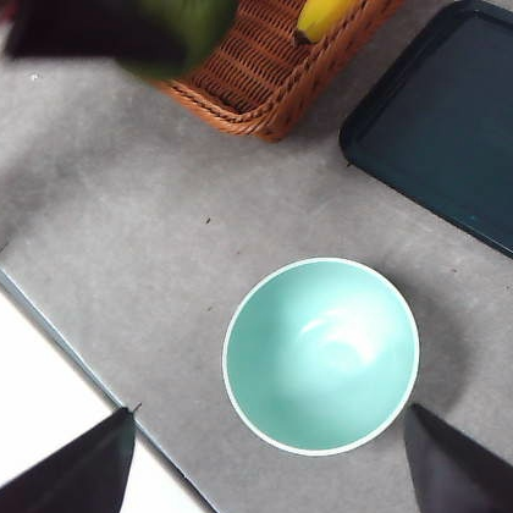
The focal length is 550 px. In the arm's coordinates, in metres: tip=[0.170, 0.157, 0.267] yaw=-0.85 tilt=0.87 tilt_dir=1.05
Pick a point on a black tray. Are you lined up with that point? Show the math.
Black tray: pixel (507, 122)
Going straight down, the gripper lands at: (412, 503)
Error right in the image ≈ 0.094 m
Error up in the image ≈ 0.251 m
Image right, in the arm's axes = (cos(yaw), sin(yaw)) = (cos(-0.85), sin(-0.85)) = (0.660, -0.751)
Image up, in the arm's axes = (-sin(yaw), cos(yaw)) = (0.751, 0.660)
Move = error right × image right + error up × image up = 0.094 × (0.660, -0.751) + 0.251 × (0.751, 0.660) = (0.251, 0.095) m
Target = tip + move = (0.170, 0.157) + (0.251, 0.095) = (0.421, 0.252) m
Length of the move = √(0.251² + 0.095²) = 0.268 m
Lined up (within 0.02 m)? 0.268 ≥ 0.02, so no
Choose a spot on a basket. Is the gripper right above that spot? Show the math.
Basket: pixel (260, 80)
Going straight down, the gripper lands at: (412, 503)
Error right in the image ≈ -0.089 m
Error up in the image ≈ 0.342 m
Image right, in the arm's axes = (cos(yaw), sin(yaw)) = (cos(-0.85), sin(-0.85)) = (0.660, -0.751)
Image up, in the arm's axes = (-sin(yaw), cos(yaw)) = (0.751, 0.660)
Move = error right × image right + error up × image up = -0.089 × (0.660, -0.751) + 0.342 × (0.751, 0.660) = (0.198, 0.293) m
Target = tip + move = (0.170, 0.157) + (0.198, 0.293) = (0.368, 0.450) m
Length of the move = √(0.198² + 0.293²) = 0.354 m
Lined up (within 0.02 m)? 0.354 ≥ 0.02, so no
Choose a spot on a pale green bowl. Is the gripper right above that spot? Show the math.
Pale green bowl: pixel (323, 341)
Going straight down, the gripper lands at: (412, 503)
Error right in the image ≈ -0.049 m
Error up in the image ≈ 0.105 m
Image right, in the arm's axes = (cos(yaw), sin(yaw)) = (cos(-0.85), sin(-0.85)) = (0.660, -0.751)
Image up, in the arm's axes = (-sin(yaw), cos(yaw)) = (0.751, 0.660)
Move = error right × image right + error up × image up = -0.049 × (0.660, -0.751) + 0.105 × (0.751, 0.660) = (0.047, 0.106) m
Target = tip + move = (0.170, 0.157) + (0.047, 0.106) = (0.217, 0.263) m
Length of the move = √(0.047² + 0.106²) = 0.116 m
Lined up (within 0.02 m)? 0.116 ≥ 0.02, so no
